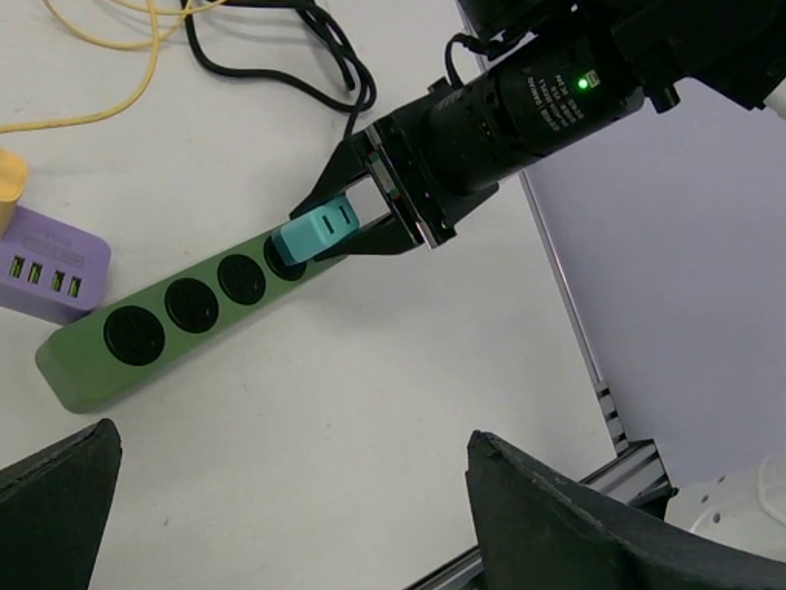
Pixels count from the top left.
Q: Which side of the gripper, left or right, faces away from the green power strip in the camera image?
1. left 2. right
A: 2. right
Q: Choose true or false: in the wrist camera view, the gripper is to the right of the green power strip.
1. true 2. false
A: 1. true
